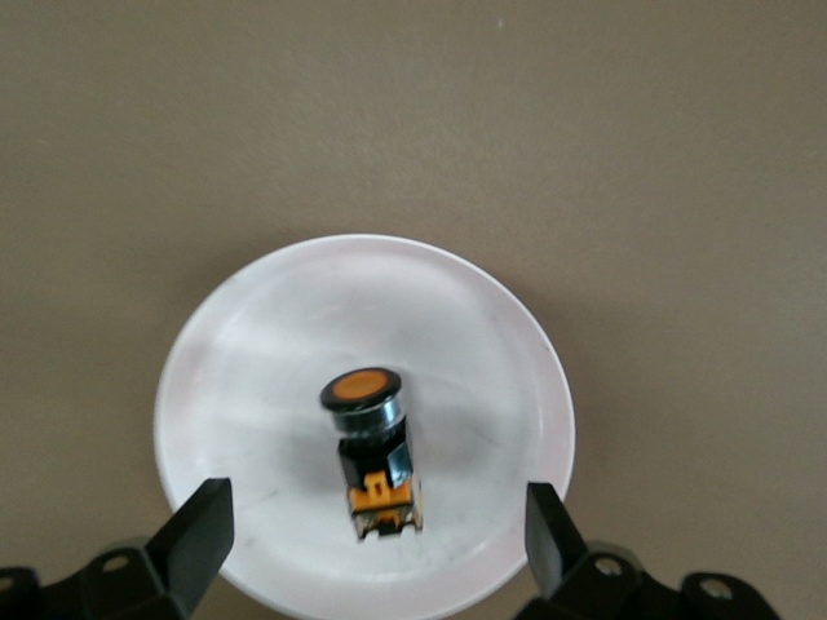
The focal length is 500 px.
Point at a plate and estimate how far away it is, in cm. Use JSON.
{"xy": [328, 306], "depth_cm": 22.6}
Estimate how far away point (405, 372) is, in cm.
23.3
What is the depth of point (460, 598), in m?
0.239
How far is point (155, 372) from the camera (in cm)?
23.7
